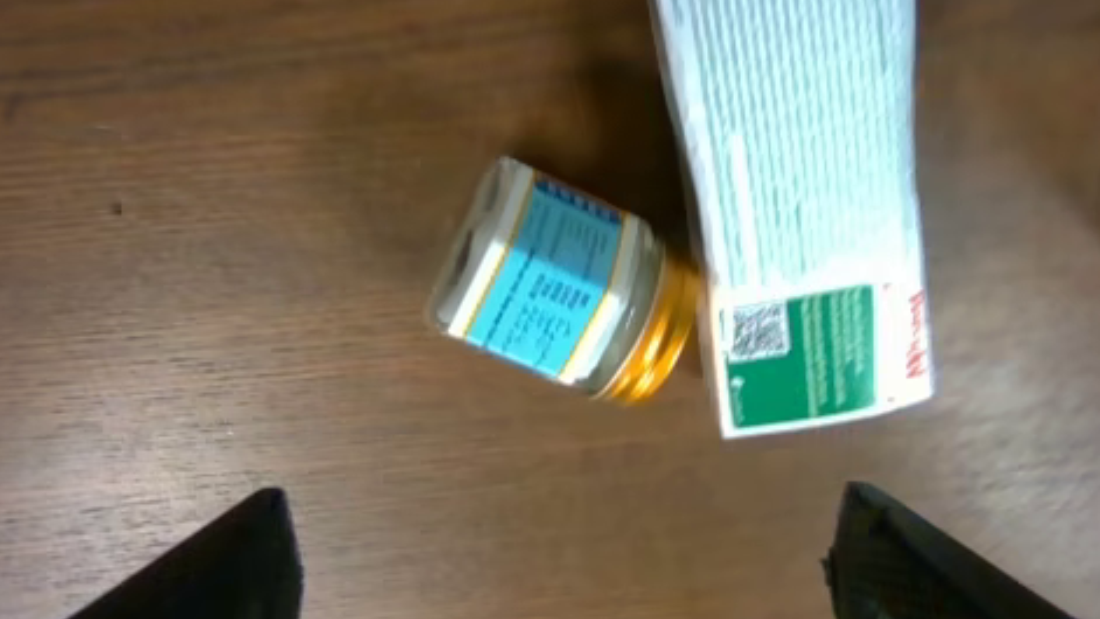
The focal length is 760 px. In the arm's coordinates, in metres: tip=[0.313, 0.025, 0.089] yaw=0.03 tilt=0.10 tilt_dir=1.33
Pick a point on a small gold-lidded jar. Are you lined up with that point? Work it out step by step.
Small gold-lidded jar: pixel (566, 293)
Where the gripper would land: (562, 315)
Offset right in the picture ≈ 0.001 m
Offset up in the picture ≈ 0.005 m
Picture right, in the arm's axes = (cos(yaw), sin(yaw)) = (cos(0.03), sin(0.03)) = (1.000, 0.030)
Picture up, in the arm's axes = (-sin(yaw), cos(yaw)) = (-0.030, 1.000)
Move = offset right × picture right + offset up × picture up = 0.001 × (1.000, 0.030) + 0.005 × (-0.030, 1.000) = (0.001, 0.005) m
New position = tip + move = (0.313, 0.025) + (0.001, 0.005) = (0.314, 0.030) m
Distance to move = √(0.001² + 0.005²) = 0.005 m
Lined up (within 0.02 m)? 0.005 < 0.02, so yes
